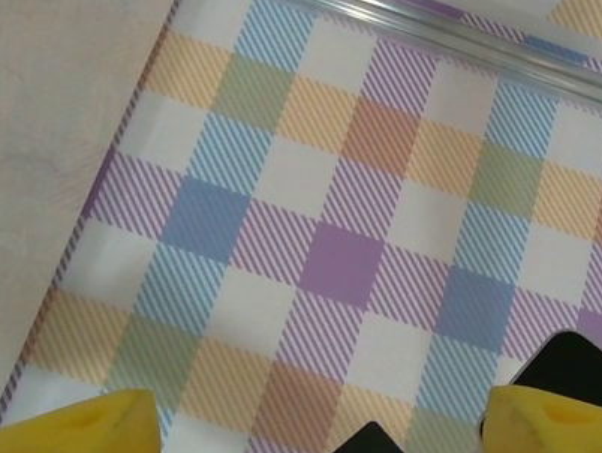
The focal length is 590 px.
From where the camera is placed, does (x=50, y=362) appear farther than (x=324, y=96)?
No

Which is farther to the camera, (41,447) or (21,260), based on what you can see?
(21,260)

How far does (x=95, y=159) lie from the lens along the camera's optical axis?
2.010 ft

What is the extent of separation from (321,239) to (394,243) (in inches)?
3.65

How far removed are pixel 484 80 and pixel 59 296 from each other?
607 mm

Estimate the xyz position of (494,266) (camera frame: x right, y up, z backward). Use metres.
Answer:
(0.247, -0.050, -0.746)

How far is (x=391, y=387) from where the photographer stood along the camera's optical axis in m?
0.710

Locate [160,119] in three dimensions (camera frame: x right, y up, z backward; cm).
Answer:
(-17.5, 13.5, -73.5)

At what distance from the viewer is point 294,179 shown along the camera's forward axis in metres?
0.740

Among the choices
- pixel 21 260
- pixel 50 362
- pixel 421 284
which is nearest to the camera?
pixel 21 260

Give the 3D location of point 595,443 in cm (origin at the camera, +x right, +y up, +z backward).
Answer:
(3.6, -2.6, -7.2)

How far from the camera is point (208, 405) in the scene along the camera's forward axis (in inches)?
26.99

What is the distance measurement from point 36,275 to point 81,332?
0.441ft

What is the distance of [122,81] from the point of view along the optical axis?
0.612m

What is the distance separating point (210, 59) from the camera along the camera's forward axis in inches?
29.71

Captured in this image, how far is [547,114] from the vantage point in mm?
788

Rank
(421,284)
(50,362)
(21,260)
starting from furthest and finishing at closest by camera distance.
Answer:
(421,284)
(50,362)
(21,260)

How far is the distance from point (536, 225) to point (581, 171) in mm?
103

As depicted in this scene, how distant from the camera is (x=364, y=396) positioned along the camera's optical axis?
706mm

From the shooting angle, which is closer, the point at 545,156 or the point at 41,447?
the point at 41,447

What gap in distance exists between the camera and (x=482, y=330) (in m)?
0.732

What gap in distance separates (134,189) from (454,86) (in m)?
0.440
